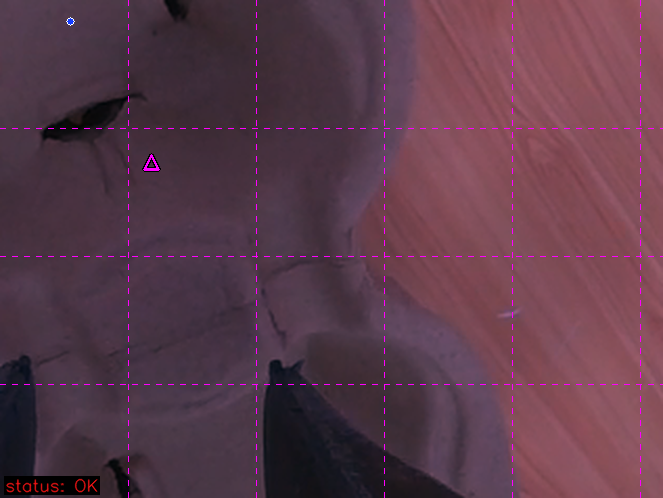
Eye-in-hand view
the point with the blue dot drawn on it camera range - 17 centimeters.
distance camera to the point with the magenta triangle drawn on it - 17 centimeters.
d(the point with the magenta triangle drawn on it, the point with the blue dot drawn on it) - 3 centimeters.
